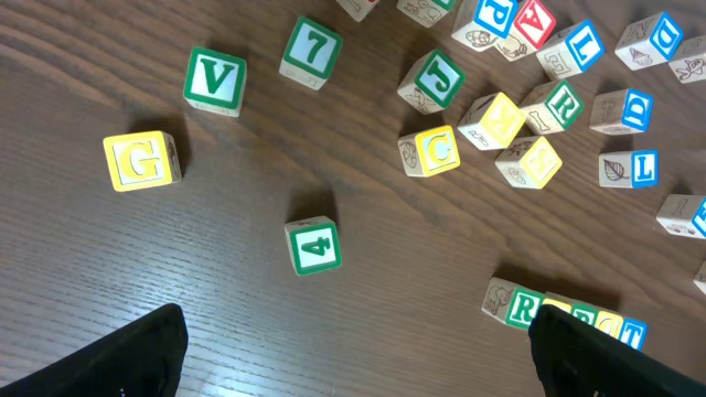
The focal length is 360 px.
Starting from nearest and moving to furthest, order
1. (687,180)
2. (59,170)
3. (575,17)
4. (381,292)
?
(59,170)
(381,292)
(575,17)
(687,180)

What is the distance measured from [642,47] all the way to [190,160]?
37.5 cm

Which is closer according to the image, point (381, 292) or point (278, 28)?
point (278, 28)

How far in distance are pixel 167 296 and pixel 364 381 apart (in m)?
0.16

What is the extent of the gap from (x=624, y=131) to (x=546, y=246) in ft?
0.39

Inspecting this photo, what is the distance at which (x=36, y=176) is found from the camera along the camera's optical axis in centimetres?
21.1

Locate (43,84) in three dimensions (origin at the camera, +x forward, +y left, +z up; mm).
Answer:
(208, 183, 67)

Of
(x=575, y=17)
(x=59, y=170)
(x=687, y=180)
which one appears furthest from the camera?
(x=687, y=180)

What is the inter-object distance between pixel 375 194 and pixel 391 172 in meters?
0.02

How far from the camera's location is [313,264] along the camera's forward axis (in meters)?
0.23

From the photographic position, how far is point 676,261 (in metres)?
0.37

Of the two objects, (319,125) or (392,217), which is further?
(392,217)

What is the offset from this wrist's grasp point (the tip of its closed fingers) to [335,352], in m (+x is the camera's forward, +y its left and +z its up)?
(0.176, 0.014, -0.082)

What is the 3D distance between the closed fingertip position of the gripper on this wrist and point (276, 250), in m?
0.17

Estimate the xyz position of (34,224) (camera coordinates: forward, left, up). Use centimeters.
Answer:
(21.2, 19.2, -1.5)

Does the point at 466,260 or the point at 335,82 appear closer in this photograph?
the point at 335,82

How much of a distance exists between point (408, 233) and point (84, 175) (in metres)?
0.22

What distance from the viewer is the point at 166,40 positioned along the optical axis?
224 millimetres

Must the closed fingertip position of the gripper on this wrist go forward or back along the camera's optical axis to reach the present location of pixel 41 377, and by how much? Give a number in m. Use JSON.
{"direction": "back", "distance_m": 0.037}

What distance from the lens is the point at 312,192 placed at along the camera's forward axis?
0.841 feet

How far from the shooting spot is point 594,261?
1.097 ft

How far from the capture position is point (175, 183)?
232mm

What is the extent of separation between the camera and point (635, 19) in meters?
0.33

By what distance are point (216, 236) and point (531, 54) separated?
0.943 ft

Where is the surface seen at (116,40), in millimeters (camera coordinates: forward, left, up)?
(216, 146, 97)

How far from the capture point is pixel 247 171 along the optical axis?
0.798ft

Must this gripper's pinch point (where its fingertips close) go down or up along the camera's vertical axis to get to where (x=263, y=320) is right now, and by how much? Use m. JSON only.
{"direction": "down", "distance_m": 0.052}
